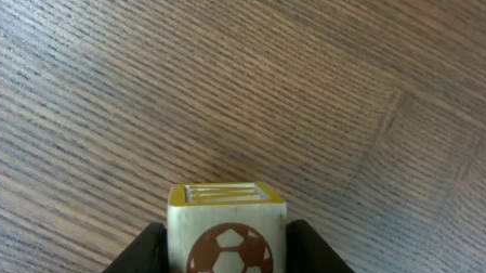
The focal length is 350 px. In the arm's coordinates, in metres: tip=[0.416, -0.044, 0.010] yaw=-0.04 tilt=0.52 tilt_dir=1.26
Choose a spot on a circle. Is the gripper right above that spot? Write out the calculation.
Circle: pixel (230, 270)
Where the gripper would land: (225, 242)
Gap right in the picture ≈ -0.002 m
Gap up in the picture ≈ 0.001 m
Picture right, in the arm's axes = (cos(yaw), sin(yaw)) = (cos(-0.04), sin(-0.04)) = (0.999, -0.040)
Picture up, in the arm's axes = (-sin(yaw), cos(yaw)) = (0.040, 0.999)
Move = gap right × picture right + gap up × picture up = -0.002 × (0.999, -0.040) + 0.001 × (0.040, 0.999) = (-0.002, 0.001) m
Goal = tip + move = (0.416, -0.044) + (-0.002, 0.001) = (0.414, -0.043) m
Length of the move = √((-0.002)² + 0.001²) = 0.002 m
Lined up (within 0.02 m)? 0.002 < 0.02, so yes
